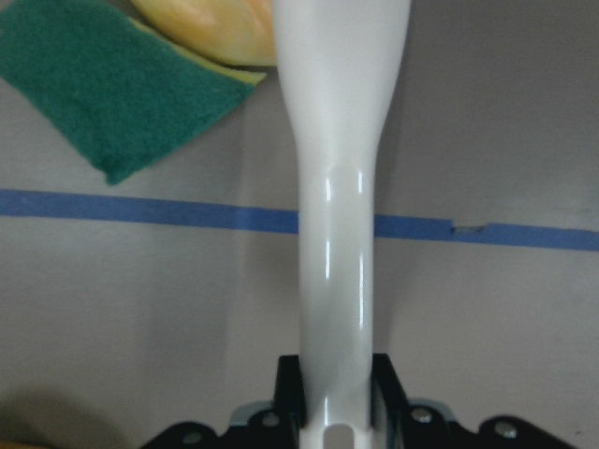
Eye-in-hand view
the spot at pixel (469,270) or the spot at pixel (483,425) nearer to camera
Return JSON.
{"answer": "spot at pixel (483,425)"}
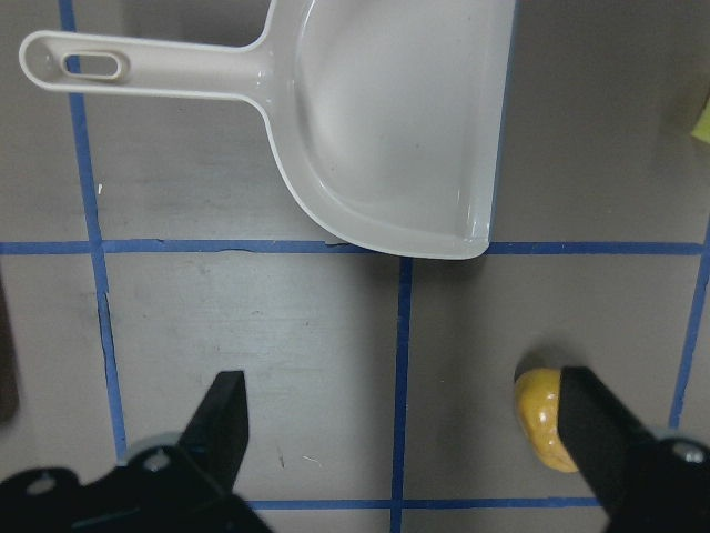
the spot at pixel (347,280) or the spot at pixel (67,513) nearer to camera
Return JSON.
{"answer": "spot at pixel (67,513)"}
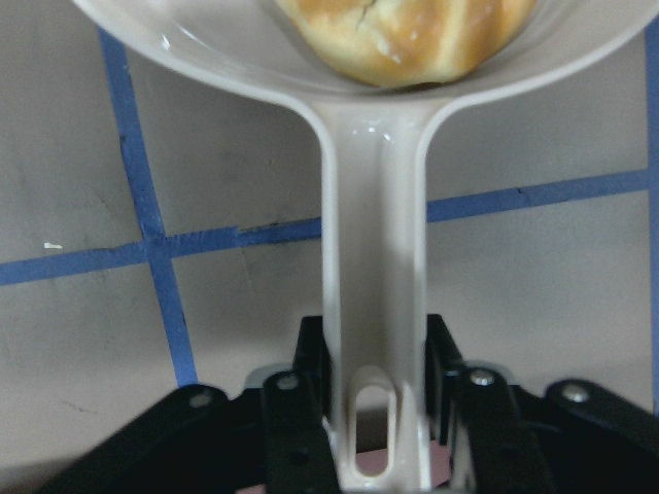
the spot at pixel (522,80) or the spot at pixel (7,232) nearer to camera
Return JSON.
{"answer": "spot at pixel (522,80)"}
